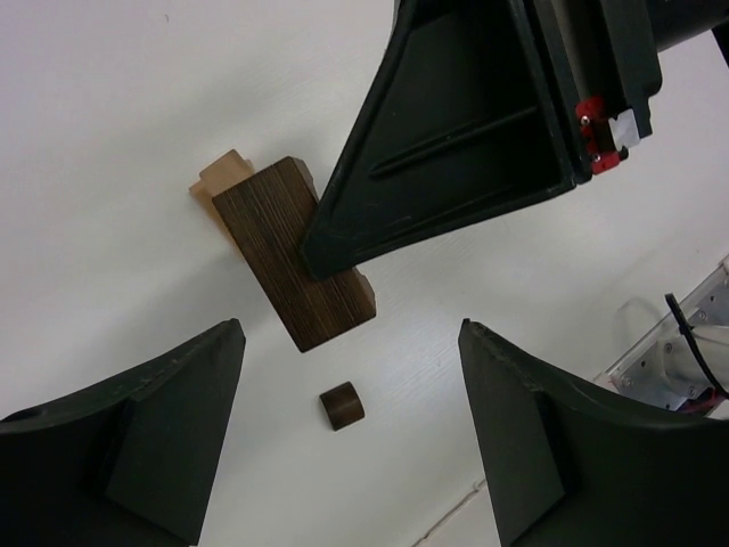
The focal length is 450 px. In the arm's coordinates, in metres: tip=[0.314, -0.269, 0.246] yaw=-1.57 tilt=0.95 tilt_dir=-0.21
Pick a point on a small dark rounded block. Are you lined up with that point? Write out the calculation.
Small dark rounded block: pixel (342, 406)
Spot straight below the gripper: (348, 329)
Error right in the image ≈ 0.048 m
Error up in the image ≈ -0.080 m
Image right, in the arm's axes = (cos(yaw), sin(yaw)) = (cos(-1.57), sin(-1.57)) = (0.001, -1.000)
Image up, in the arm's axes = (-sin(yaw), cos(yaw)) = (1.000, 0.001)
Move = error right × image right + error up × image up = 0.048 × (0.001, -1.000) + (-0.080) × (1.000, 0.001) = (-0.080, -0.048) m
Goal = tip + move = (0.314, -0.269) + (-0.080, -0.048) = (0.234, -0.317) m
Distance to move = √((-0.080)² + (-0.048)²) = 0.093 m
Lined up (within 0.02 m)? 0.093 ≥ 0.02, so no
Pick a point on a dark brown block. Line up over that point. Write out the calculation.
Dark brown block: pixel (296, 255)
Spot straight below the gripper: (348, 329)
Error right in the image ≈ -0.017 m
Error up in the image ≈ 0.025 m
Image right, in the arm's axes = (cos(yaw), sin(yaw)) = (cos(-1.57), sin(-1.57)) = (0.001, -1.000)
Image up, in the arm's axes = (-sin(yaw), cos(yaw)) = (1.000, 0.001)
Move = error right × image right + error up × image up = -0.017 × (0.001, -1.000) + 0.025 × (1.000, 0.001) = (0.025, 0.017) m
Goal = tip + move = (0.314, -0.269) + (0.025, 0.017) = (0.339, -0.252) m
Distance to move = √(0.025² + 0.017²) = 0.030 m
Lined up before moving (within 0.02 m)? 0.030 ≥ 0.02, so no
